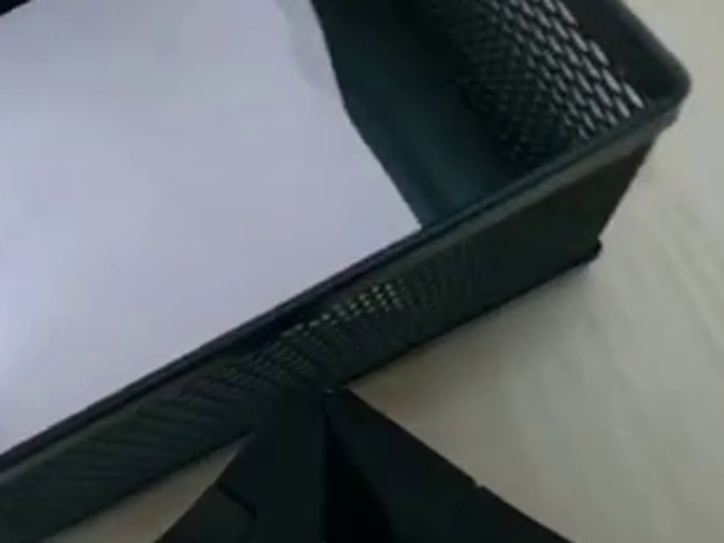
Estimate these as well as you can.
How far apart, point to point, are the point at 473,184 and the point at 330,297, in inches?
I get 2.0 inches.
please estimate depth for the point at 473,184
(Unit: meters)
Around 0.124 meters.
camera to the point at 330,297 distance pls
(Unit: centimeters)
That's 8.1 centimeters.
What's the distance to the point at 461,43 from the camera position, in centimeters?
Roughly 12.3 centimeters.
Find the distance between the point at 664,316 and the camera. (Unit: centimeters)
It's roughly 12.3 centimeters from the lens.
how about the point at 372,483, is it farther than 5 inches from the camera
no
